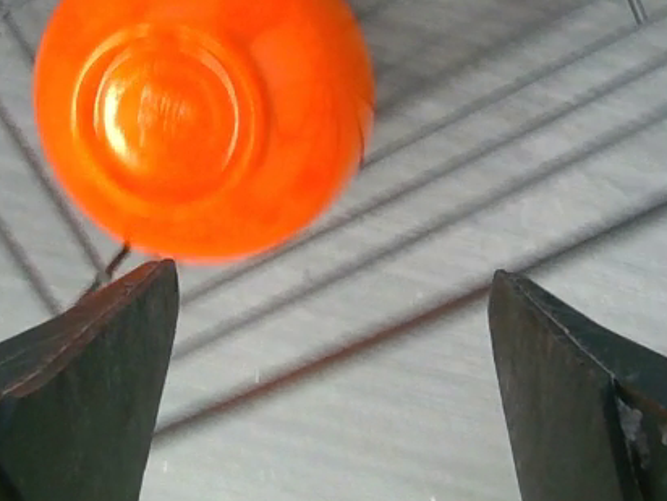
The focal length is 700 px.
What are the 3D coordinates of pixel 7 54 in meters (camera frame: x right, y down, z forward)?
(-0.124, -0.074, 0.261)

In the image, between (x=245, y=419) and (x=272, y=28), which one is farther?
(x=245, y=419)

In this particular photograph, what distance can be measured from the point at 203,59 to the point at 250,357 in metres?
0.15

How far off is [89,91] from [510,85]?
153mm

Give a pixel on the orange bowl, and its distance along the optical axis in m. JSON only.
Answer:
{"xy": [201, 96], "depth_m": 0.178}

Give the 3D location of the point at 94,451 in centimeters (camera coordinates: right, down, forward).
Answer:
(-3.5, 2.9, 10.5)

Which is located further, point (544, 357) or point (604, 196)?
point (604, 196)

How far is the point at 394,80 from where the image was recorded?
25.9 centimetres

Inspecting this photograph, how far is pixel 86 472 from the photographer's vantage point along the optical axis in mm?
102

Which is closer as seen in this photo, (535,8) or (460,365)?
(535,8)

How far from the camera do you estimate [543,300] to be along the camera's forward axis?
4.73 inches

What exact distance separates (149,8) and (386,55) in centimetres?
10.4

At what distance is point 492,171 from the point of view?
269 millimetres

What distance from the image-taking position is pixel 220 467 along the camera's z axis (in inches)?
12.55

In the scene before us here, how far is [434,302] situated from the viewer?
28.8 centimetres

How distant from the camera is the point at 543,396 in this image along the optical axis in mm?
112

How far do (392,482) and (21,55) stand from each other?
23.5 centimetres

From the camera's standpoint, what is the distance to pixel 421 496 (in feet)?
1.05
